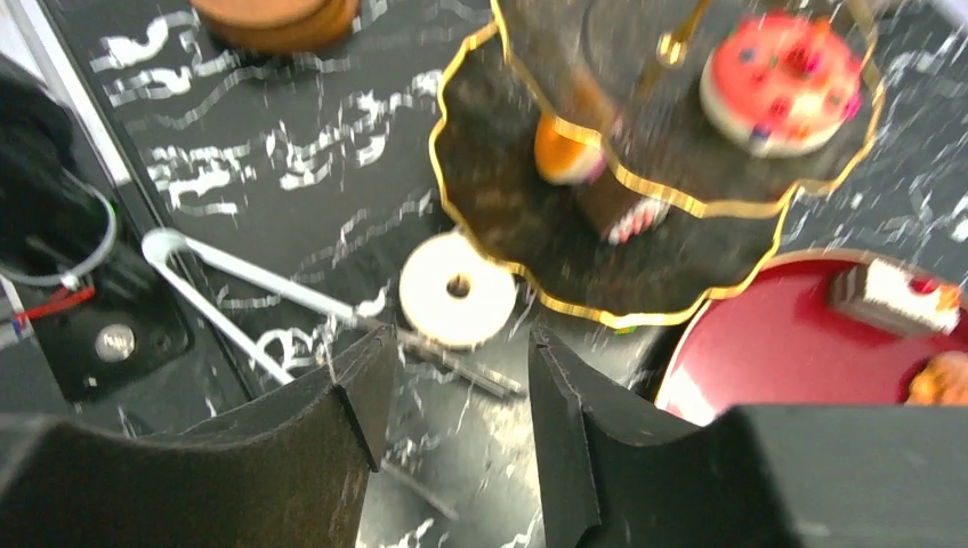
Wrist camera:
Does the orange macaron miss out on being the less distant of it and the red donut seen at column 782, row 97 from the lens?

yes

To drag a cursor across this photo from the white donut seen at column 457, row 305 to the red donut seen at column 782, row 97, which way would you move the mouse, right or left?

right

Would pushing the red donut seen at column 782, row 97 to the left, as seen from the camera, move it toward the orange macaron?

yes

A shout from the camera bounces off each object. Which of the red donut seen at column 782, row 97 or the orange macaron sends its echo back quicker?

the red donut

With respect to the orange macaron, does a leftward slide of the gripper in the camera image move it toward it or away from it?

away from it

If the items were numbered upward starting from the bottom of the picture, which of the white donut seen at column 457, row 305 or the orange macaron gets the smaller number?

the white donut

